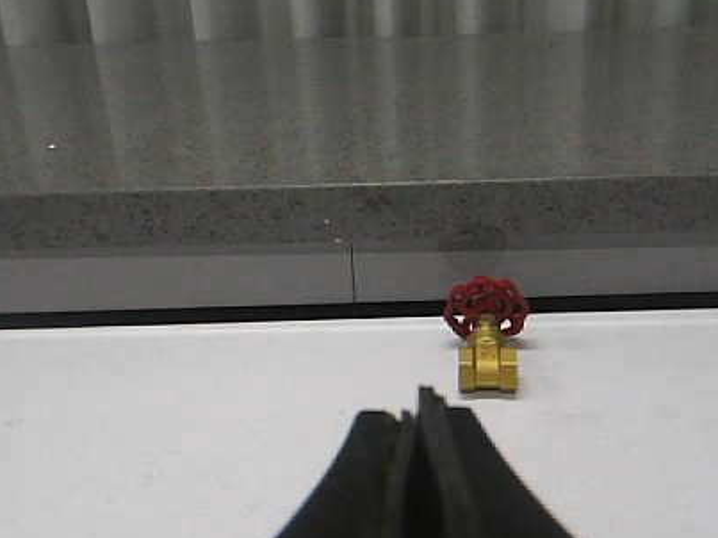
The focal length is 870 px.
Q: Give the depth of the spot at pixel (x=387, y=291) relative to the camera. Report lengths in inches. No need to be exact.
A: Its depth is about 24 in.
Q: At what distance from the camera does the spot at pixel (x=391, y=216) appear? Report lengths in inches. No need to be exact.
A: The spot at pixel (x=391, y=216) sits about 23 in away.
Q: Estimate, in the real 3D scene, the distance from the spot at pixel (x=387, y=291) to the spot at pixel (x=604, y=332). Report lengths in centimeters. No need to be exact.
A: Looks like 15 cm.
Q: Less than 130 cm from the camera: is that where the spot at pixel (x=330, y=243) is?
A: Yes.
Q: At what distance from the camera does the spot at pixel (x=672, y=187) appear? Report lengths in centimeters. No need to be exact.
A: I'd say 55 cm.
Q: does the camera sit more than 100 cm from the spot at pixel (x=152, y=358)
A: No.
